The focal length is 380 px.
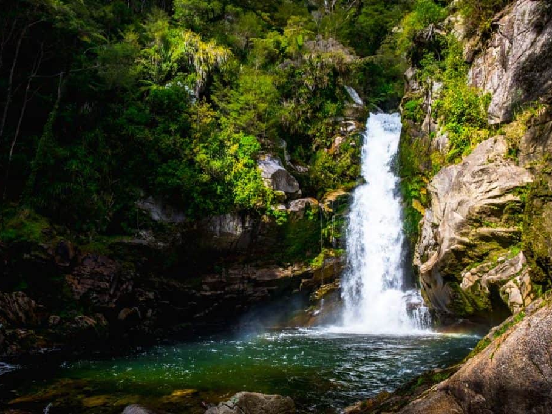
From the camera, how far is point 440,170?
554 inches

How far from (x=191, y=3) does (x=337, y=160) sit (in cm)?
1234

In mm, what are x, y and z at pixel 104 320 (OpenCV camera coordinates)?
(-6044, 3997, 13416)

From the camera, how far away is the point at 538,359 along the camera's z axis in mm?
4335

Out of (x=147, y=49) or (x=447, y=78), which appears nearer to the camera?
(x=447, y=78)

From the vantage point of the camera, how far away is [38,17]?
14.3 meters

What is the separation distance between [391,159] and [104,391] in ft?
54.3

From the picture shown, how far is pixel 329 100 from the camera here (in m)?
22.2

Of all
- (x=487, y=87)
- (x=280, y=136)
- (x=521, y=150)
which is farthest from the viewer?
(x=280, y=136)

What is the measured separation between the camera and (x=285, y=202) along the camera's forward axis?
58.8 ft

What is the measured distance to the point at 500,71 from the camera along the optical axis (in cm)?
1397

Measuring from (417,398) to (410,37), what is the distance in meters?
18.7

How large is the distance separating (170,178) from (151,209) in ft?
5.02

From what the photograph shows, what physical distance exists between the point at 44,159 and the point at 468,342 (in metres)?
16.3

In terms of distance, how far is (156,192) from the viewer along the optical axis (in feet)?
52.6

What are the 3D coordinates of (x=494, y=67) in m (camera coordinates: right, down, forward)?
(8.27, -5.30, 14.41)

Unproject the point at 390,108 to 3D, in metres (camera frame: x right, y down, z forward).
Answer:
(8.18, -7.03, 27.28)

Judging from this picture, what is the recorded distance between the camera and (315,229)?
18.1m

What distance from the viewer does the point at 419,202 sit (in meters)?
17.2

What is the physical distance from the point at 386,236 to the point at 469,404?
1317 cm

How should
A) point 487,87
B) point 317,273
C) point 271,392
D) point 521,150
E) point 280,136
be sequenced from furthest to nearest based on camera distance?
point 280,136 → point 317,273 → point 487,87 → point 521,150 → point 271,392

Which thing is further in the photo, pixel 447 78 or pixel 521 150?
pixel 447 78
